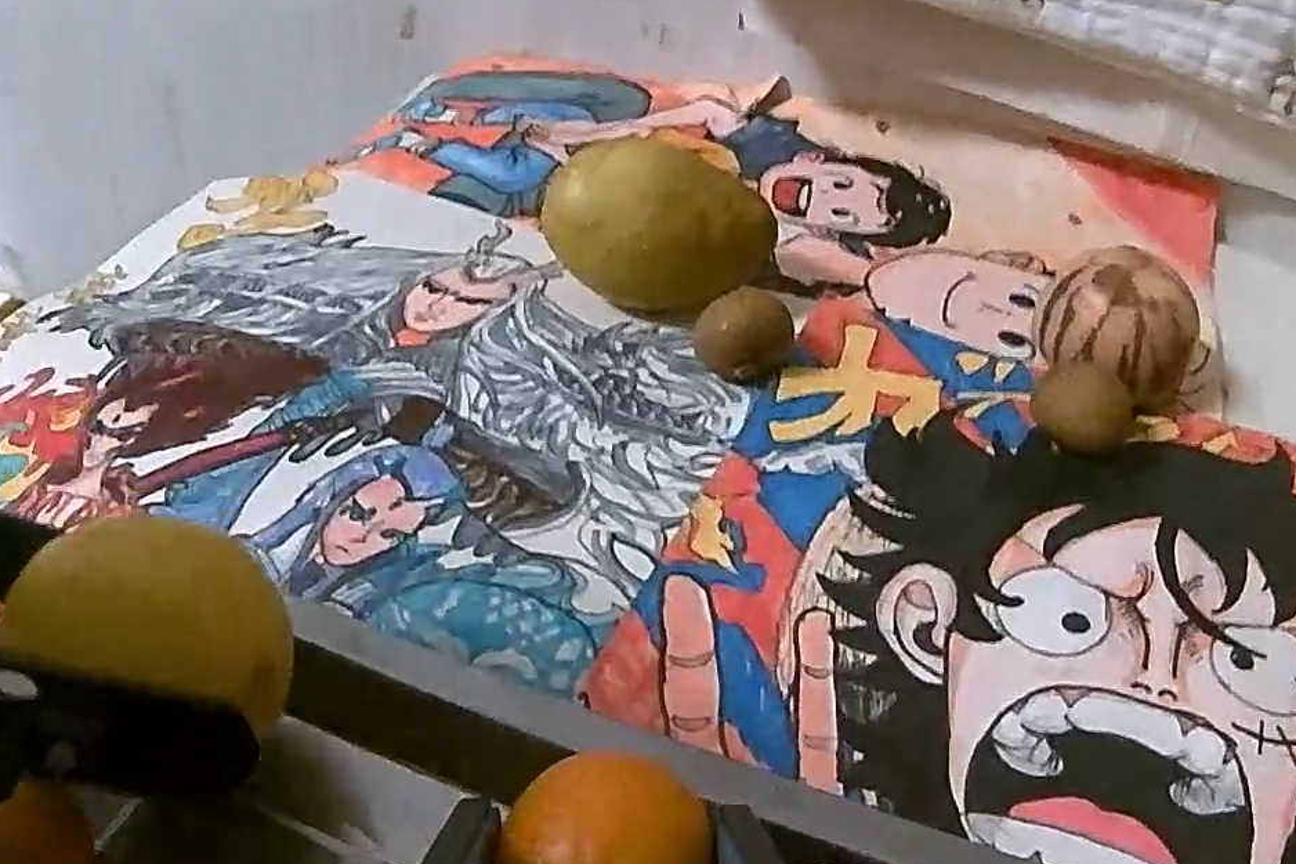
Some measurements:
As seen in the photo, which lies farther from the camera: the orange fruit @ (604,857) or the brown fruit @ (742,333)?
That would be the brown fruit.
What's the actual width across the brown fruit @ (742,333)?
Around 2.9cm, I'd say.
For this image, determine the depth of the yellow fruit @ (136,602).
It's 17.5cm away.
